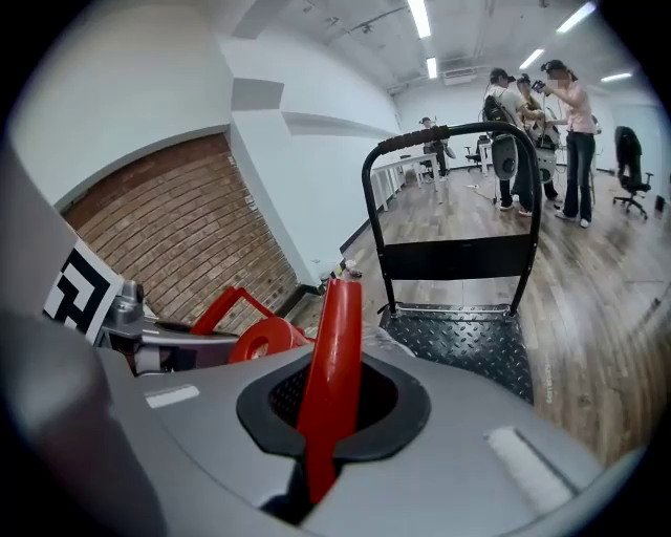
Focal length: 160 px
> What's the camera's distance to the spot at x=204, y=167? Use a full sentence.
From the viewpoint of this photo, the spot at x=204, y=167 is 70.1 cm away.
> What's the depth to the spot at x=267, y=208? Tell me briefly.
The spot at x=267, y=208 is at a depth of 96.3 cm.
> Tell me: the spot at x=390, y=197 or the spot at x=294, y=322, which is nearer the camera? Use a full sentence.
Comparing the spot at x=390, y=197 with the spot at x=294, y=322, the nearer to the camera is the spot at x=294, y=322.
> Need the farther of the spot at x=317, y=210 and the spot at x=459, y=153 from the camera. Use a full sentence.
In this photo, of the spot at x=317, y=210 and the spot at x=459, y=153, the more distant one is the spot at x=459, y=153.
